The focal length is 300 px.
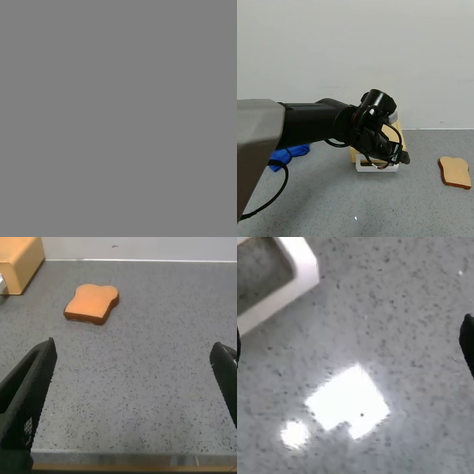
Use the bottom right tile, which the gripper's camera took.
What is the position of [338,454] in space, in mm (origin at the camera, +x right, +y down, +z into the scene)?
(-16, 86, 263)

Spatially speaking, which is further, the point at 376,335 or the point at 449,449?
the point at 449,449

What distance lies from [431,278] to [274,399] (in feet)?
0.570

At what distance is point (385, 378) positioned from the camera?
26.9 cm

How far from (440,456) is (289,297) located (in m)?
0.210

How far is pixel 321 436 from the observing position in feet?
0.840

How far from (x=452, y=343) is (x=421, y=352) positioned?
0.107 ft

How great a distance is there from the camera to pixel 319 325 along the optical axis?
0.244 m

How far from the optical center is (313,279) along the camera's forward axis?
0.645 ft

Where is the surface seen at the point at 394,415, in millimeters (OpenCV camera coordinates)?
(34, 54, 276)

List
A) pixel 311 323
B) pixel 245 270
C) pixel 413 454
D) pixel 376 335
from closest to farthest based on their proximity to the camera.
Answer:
1. pixel 245 270
2. pixel 311 323
3. pixel 376 335
4. pixel 413 454

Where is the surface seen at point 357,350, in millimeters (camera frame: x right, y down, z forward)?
(1, -5, 257)

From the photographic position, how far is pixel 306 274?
0.194m

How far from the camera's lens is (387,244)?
255 mm

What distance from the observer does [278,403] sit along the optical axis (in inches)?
9.48

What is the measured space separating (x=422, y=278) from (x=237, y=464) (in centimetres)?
22.3

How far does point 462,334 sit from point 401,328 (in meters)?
0.147

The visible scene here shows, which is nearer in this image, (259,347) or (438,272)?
(259,347)

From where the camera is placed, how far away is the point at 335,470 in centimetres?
26.4

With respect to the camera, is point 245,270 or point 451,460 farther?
point 451,460

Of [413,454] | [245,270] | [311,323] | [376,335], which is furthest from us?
[413,454]

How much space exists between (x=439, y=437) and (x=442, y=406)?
0.030 metres

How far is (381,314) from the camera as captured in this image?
0.261 m
